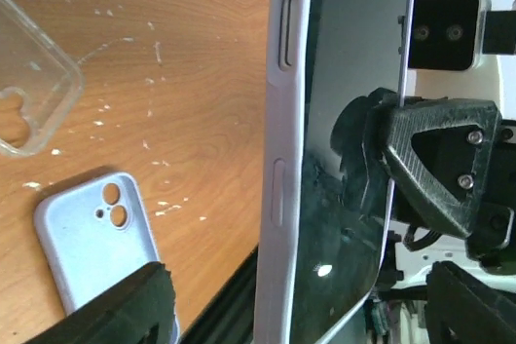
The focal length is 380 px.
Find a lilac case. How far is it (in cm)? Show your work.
Position in the image: (92, 253)
Opposite edges: (48, 258), (148, 222)
Size in the image = √((148 − 48)² + (258 − 222)²) = 106 px
Physical size ≈ 7.7 cm
Distance = focal length × physical size ÷ size in the image = 380 × 7.7 ÷ 106 = 27.6 cm
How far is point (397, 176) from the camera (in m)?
0.149
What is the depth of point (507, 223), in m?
0.173
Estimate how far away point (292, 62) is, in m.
0.092
